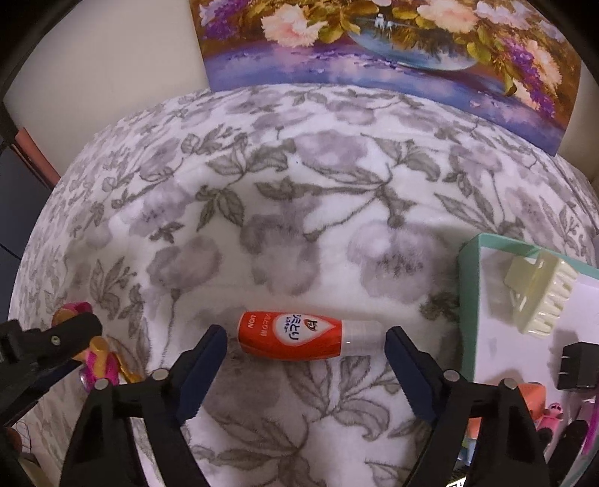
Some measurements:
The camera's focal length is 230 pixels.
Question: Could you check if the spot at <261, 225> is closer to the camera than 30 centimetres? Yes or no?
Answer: Yes.

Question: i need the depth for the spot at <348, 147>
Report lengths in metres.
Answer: Roughly 0.171 metres.

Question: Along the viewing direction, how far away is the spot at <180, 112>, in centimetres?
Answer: Roughly 27.1 centimetres.

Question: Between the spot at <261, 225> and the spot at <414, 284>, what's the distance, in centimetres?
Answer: Roughly 10.9 centimetres.

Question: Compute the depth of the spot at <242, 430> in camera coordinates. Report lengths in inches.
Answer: Roughly 4.2 inches.

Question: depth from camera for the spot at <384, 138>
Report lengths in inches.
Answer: Roughly 7.3 inches.

